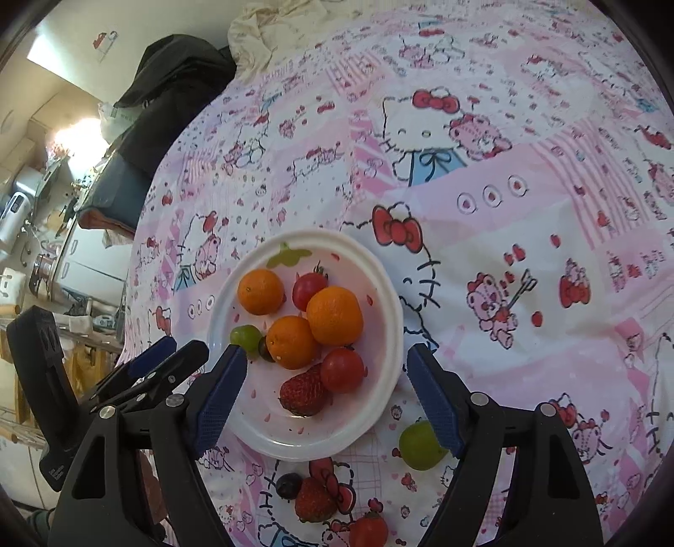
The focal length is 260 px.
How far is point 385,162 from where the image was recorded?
0.693 feet

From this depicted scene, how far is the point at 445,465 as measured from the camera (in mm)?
122

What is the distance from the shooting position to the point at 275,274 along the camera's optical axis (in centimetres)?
24.9

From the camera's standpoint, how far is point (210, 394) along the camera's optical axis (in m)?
0.08

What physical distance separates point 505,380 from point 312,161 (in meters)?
0.28

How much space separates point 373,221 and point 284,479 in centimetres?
22.7

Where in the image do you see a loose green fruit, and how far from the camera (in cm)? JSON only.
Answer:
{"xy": [418, 446], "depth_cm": 12.4}

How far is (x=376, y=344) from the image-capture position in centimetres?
18.0

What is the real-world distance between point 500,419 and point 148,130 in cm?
84.6

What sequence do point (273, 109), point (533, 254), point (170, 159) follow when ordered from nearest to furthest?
point (533, 254)
point (273, 109)
point (170, 159)

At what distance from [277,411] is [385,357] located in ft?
0.37

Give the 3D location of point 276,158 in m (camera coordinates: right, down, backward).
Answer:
(-0.066, -0.161, -0.314)

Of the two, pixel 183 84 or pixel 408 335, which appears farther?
pixel 183 84

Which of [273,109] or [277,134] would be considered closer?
[277,134]

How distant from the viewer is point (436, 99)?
0.20 meters

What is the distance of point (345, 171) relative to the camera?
23.7cm

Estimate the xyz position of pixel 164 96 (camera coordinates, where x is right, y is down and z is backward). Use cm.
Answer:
(-57.3, -65.0, -60.8)

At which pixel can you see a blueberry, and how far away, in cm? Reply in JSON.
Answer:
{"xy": [289, 484], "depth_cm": 16.1}

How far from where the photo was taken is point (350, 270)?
0.21 meters
